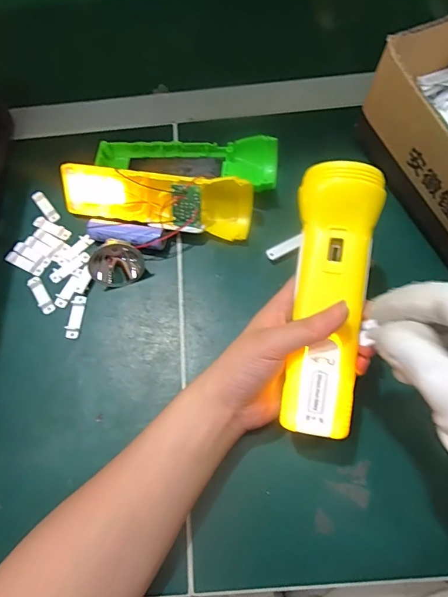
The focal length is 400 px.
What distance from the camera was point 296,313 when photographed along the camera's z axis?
251mm

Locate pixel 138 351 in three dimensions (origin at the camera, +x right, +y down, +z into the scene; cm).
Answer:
(-7.0, 4.3, 32.4)

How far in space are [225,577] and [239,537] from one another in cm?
2.6

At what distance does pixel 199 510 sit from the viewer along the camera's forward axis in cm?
27.5

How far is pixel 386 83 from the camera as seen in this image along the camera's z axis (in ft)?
1.03

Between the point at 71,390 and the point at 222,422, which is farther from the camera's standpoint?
the point at 71,390

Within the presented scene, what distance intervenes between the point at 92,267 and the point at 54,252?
6.4 centimetres

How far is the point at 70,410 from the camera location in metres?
0.31

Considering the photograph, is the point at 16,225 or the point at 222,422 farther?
the point at 16,225

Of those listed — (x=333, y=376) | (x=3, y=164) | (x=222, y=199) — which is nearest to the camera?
(x=333, y=376)

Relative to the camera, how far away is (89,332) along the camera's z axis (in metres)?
0.33

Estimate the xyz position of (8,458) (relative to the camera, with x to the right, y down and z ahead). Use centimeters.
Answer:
(-16.1, 12.0, 29.7)

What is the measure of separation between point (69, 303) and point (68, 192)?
101 mm

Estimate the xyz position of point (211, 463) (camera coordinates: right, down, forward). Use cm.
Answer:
(-0.8, 10.7, 25.6)

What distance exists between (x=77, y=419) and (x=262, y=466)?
14.5 centimetres

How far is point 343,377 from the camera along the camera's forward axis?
0.24 meters

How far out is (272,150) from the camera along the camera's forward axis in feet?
1.19

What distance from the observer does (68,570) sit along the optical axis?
21.8cm

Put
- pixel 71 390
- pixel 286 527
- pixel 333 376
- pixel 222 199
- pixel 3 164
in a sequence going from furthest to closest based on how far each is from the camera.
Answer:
pixel 3 164 > pixel 222 199 > pixel 71 390 > pixel 286 527 > pixel 333 376

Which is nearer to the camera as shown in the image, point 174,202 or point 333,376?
point 333,376

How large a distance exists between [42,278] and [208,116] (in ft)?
0.74

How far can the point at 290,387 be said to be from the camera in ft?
0.81

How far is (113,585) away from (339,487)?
0.16m
